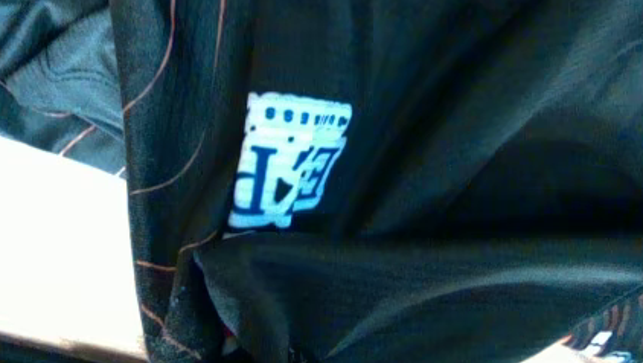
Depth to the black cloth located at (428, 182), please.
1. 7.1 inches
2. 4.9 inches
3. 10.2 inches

1.

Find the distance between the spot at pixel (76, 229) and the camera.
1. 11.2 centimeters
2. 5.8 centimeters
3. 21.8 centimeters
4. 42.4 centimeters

3.

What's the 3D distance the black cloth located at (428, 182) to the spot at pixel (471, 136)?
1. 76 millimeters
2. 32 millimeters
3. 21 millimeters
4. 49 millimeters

3.

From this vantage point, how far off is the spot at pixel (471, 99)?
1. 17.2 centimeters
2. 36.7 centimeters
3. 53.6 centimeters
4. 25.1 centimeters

1.

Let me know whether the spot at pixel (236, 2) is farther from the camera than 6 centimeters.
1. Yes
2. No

1.

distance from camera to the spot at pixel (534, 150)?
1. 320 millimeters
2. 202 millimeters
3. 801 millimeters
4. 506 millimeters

2.

